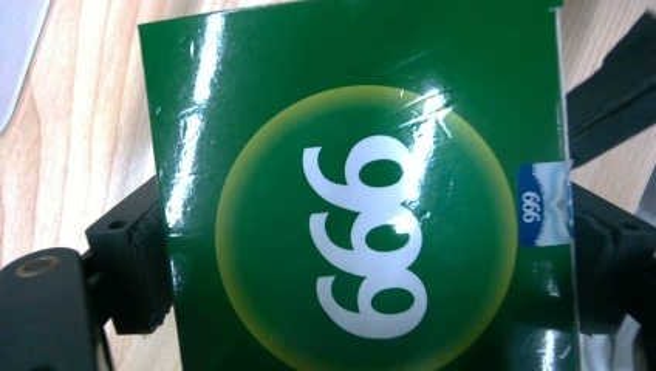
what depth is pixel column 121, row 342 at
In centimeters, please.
13.9 centimeters.
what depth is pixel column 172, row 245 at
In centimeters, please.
6.1 centimeters.
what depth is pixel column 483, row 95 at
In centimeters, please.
5.5 centimeters.
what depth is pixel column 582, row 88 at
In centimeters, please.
8.8 centimeters.
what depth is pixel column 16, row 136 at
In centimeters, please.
13.6 centimeters.
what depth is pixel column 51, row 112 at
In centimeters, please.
13.5 centimeters.
